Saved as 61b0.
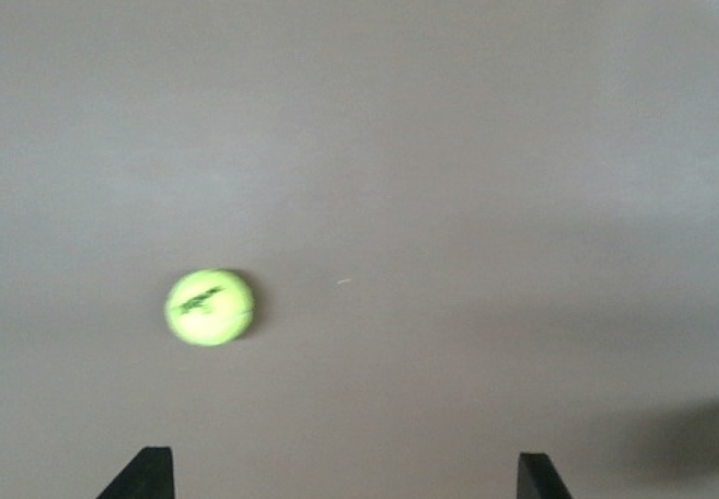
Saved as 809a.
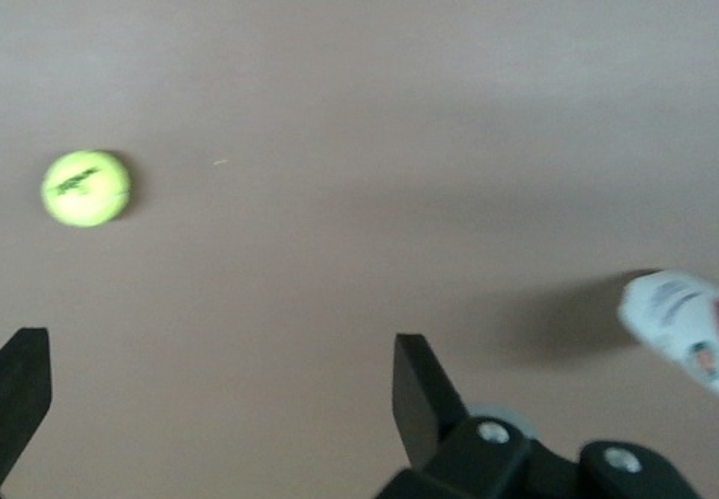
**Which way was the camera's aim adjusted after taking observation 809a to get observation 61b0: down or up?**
Up.

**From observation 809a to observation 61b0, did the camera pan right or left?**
Left.

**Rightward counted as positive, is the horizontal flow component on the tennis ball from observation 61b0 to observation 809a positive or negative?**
Negative.

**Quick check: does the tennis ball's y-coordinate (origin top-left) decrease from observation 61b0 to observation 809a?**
Yes.

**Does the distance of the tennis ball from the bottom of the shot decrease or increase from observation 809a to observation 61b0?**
Decrease.

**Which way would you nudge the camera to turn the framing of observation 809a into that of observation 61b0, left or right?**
Left.

